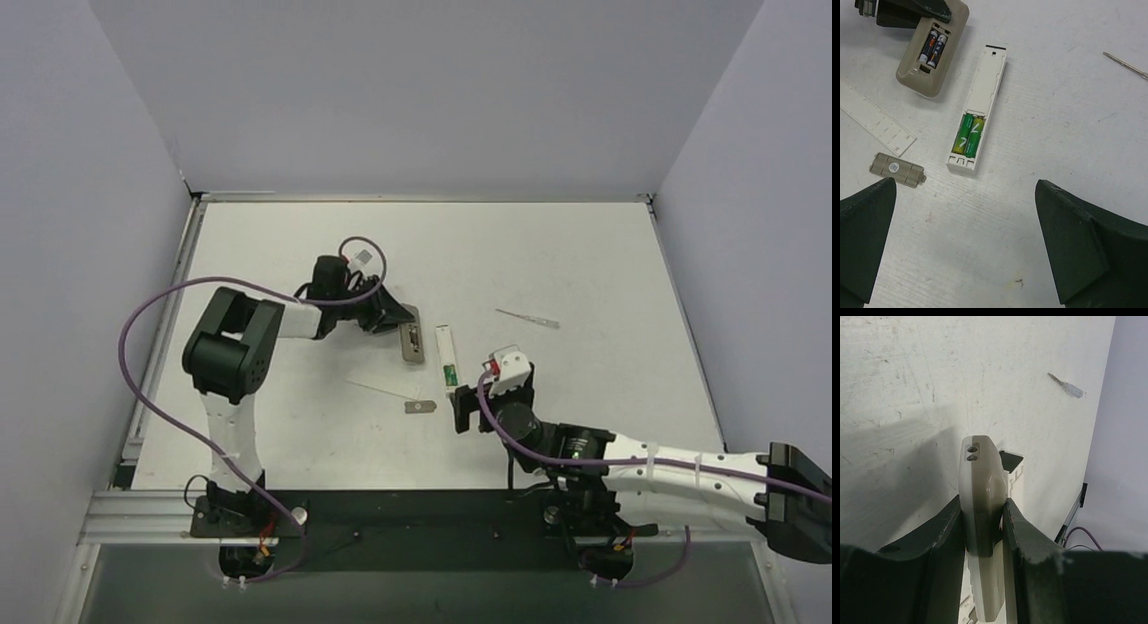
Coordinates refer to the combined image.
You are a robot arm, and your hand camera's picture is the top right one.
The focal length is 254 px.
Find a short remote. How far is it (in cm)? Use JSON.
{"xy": [933, 55], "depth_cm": 27.2}
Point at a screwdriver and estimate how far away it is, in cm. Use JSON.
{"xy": [1144, 75], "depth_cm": 28.6}
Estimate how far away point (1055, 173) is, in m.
0.255
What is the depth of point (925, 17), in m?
0.278
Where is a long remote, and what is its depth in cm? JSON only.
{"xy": [987, 83], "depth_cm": 27.3}
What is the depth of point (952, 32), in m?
0.285
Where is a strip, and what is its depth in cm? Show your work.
Pixel: (867, 115)
Edges: (858, 123), (874, 104)
Size in the image = √((874 − 858)² + (123 − 104)²) = 25 px
Real size ≈ 2.9 cm
Distance = focal length × real size ÷ size in the image = 254 × 2.9 ÷ 25 = 29.5 cm
